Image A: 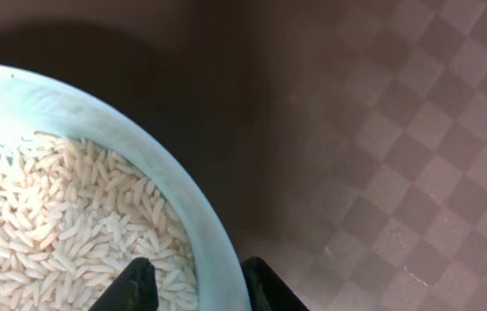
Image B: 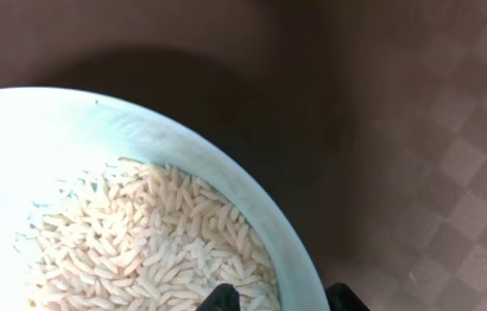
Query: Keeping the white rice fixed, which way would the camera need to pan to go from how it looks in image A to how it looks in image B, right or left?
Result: left
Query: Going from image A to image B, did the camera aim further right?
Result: no
